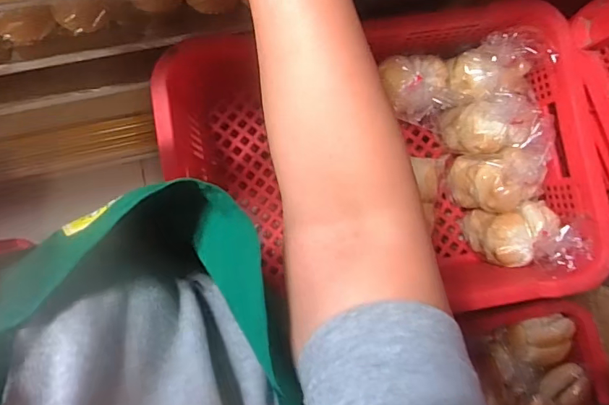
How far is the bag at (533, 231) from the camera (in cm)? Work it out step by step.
Edge pixels: (462, 233), (585, 241)
Real size: about 17.2 cm
Apparent size = sqrt((585 - 462)^2 + (241 - 233)^2) = 123 px
Focal length: about 470 px
Depth = focal length * real size / apparent size = 470 * 17.2 / 123 = 65.7 cm
